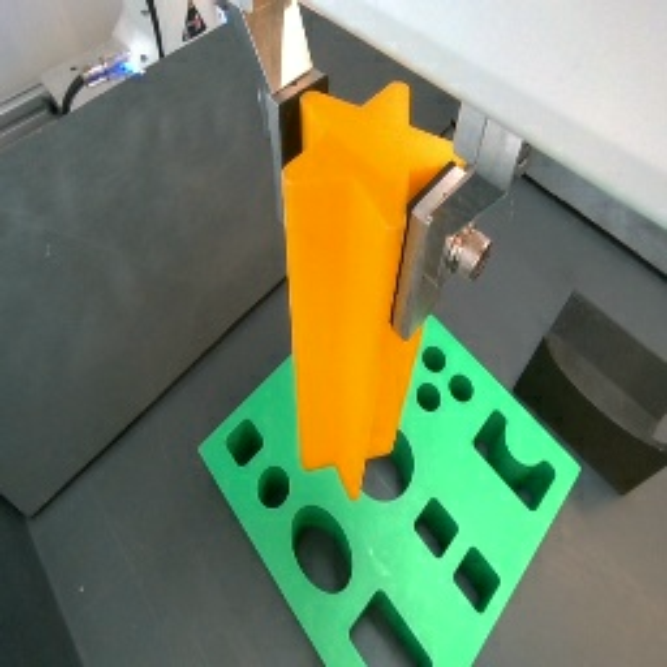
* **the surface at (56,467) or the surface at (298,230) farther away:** surface at (56,467)
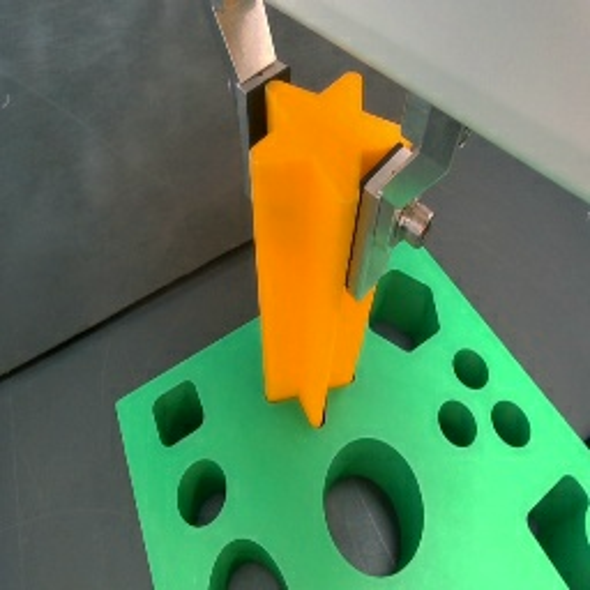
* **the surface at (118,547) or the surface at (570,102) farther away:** surface at (118,547)
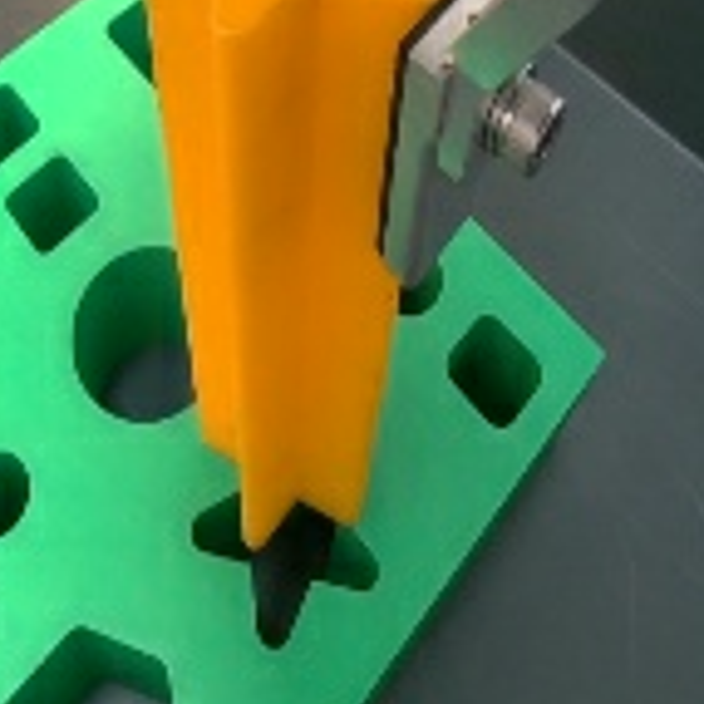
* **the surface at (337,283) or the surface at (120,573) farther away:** surface at (120,573)
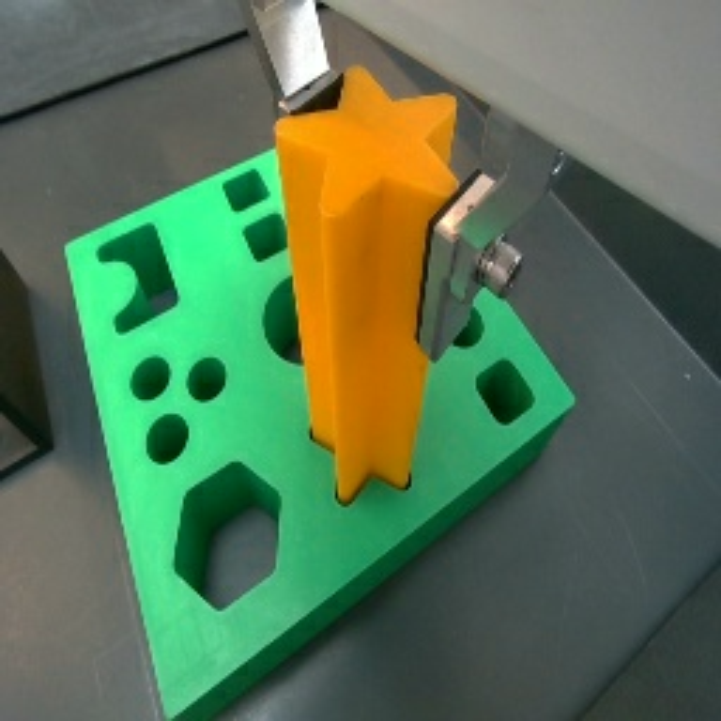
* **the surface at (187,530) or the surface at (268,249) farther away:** surface at (268,249)
